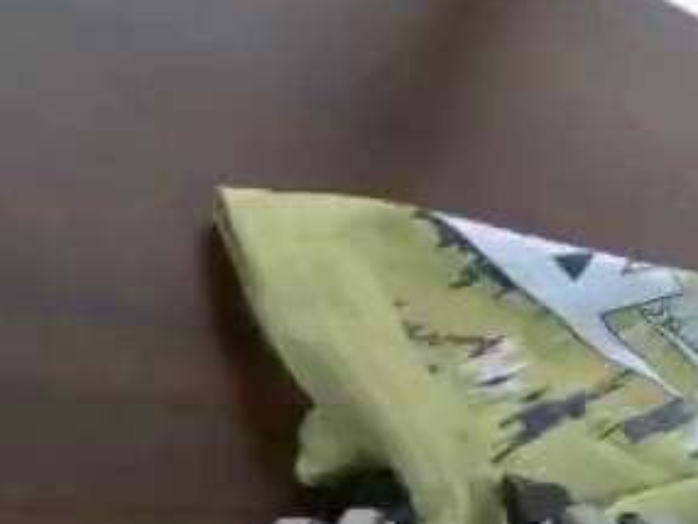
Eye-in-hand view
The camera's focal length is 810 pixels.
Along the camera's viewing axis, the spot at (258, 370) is 9.8 in out.
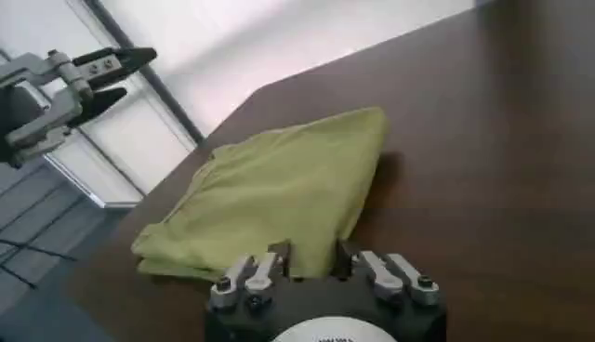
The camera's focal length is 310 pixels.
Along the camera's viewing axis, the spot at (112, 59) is 10.1 in out.
